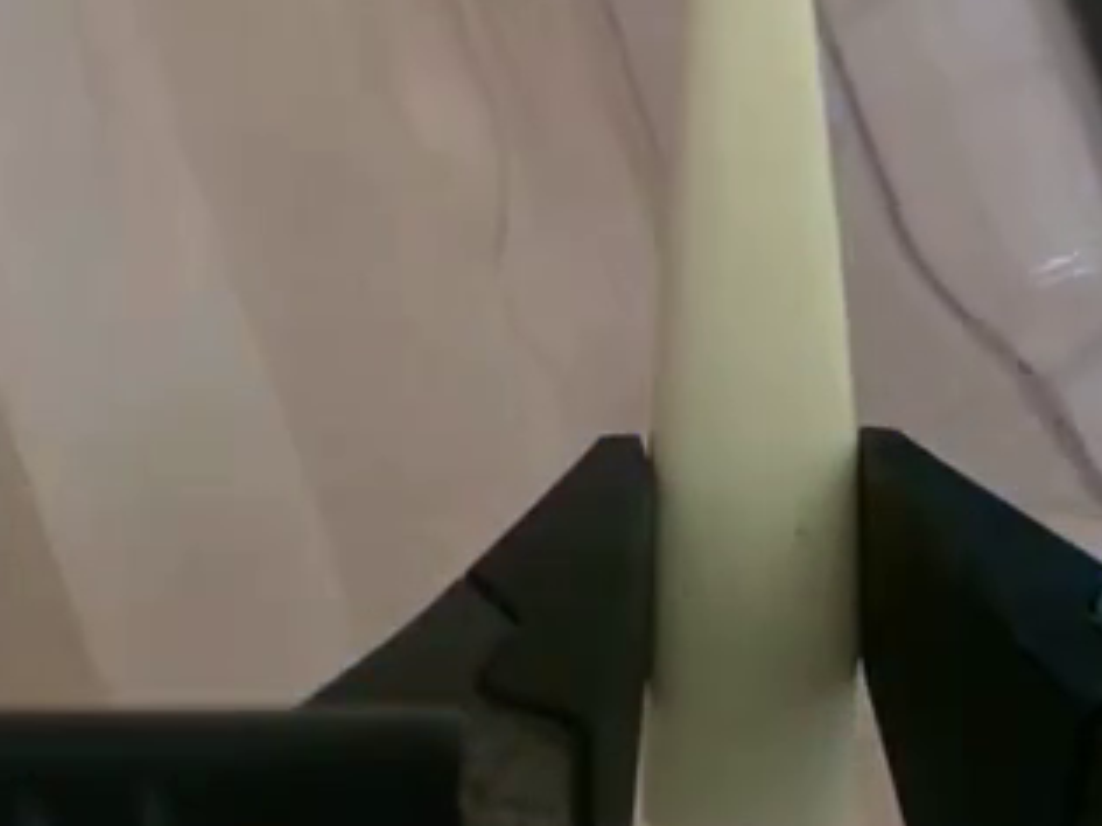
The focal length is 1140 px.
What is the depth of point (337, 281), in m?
0.237
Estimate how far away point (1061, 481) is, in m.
0.303
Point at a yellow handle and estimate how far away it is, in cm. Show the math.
Location: (753, 449)
Edges: (662, 300), (844, 305)
Apparent size = √((844 - 662)² + (305 - 300)²) = 182 px
Real size ≈ 1.6 cm
Distance from the camera = focal length · real size / apparent size = 1140 · 1.6 / 182 = 10.0 cm
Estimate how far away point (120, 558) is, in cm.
21.1
